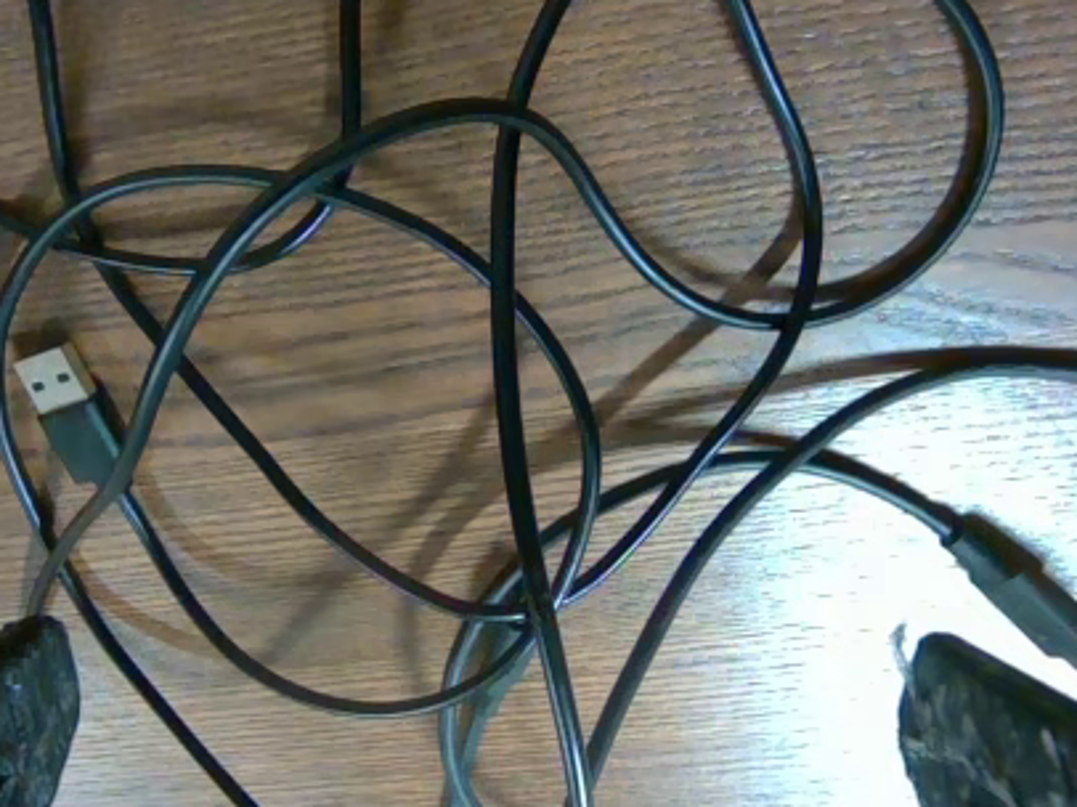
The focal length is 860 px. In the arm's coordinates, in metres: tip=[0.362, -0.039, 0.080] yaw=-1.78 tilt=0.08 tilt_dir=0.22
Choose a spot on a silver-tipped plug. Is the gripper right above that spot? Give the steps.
Silver-tipped plug: pixel (62, 396)
Spot straight below the gripper: (512, 383)
Gap right in the picture ≈ -0.094 m
Gap up in the picture ≈ -0.006 m
Picture right, in the arm's axes = (cos(yaw), sin(yaw)) = (cos(-1.78), sin(-1.78)) = (-0.208, -0.978)
Picture up, in the arm's axes = (-sin(yaw), cos(yaw)) = (0.978, -0.208)
Move = gap right × picture right + gap up × picture up = -0.094 × (-0.208, -0.978) + (-0.006) × (0.978, -0.208) = (0.014, 0.093) m
Goal = tip + move = (0.362, -0.039) + (0.014, 0.093) = (0.376, 0.054) m
Length of the move = √(0.014² + 0.093²) = 0.094 m
Lined up (within 0.02 m)? 0.094 ≥ 0.02, so no
